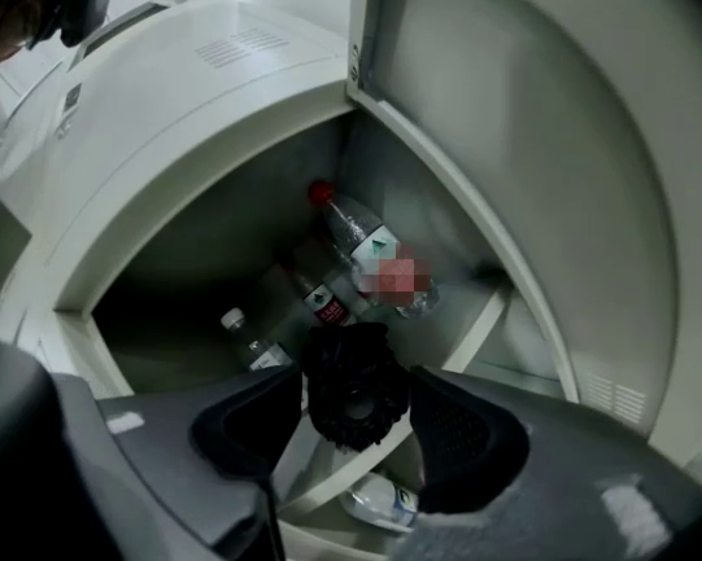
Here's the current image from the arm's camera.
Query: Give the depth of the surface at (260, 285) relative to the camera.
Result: 431 mm
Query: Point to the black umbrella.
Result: Not visible
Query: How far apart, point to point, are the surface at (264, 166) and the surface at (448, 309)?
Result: 240 mm
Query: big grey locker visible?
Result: Yep
